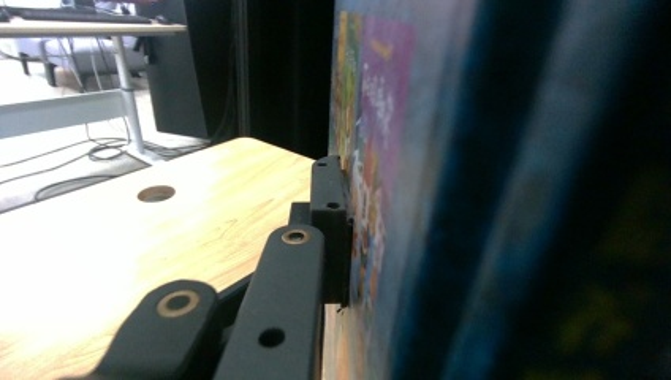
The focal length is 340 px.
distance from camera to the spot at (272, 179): 1.8 ft
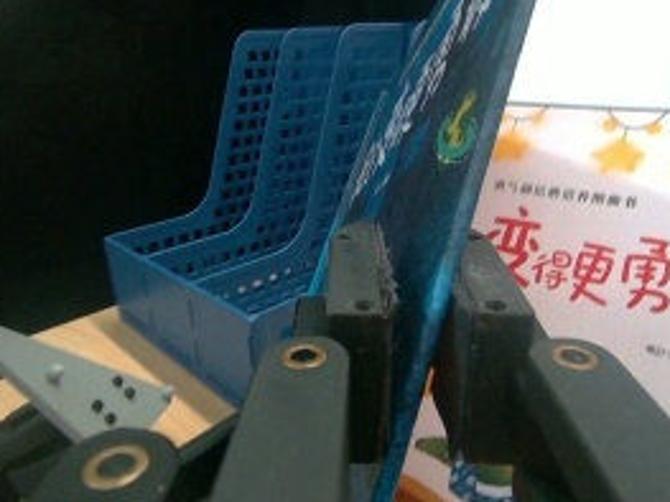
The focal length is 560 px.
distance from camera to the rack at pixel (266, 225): 1.9 ft
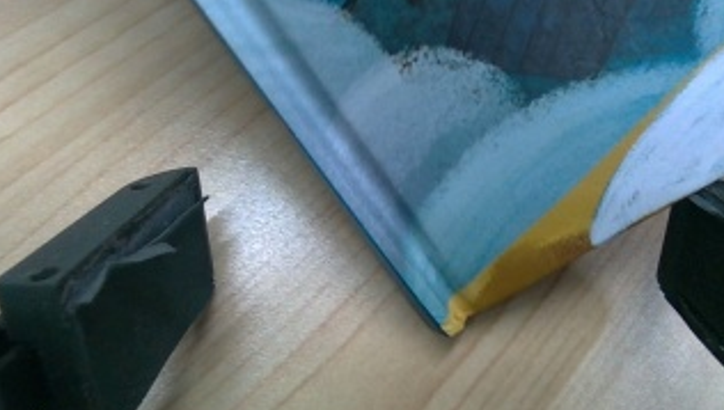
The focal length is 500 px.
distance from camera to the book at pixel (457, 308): 0.3 ft
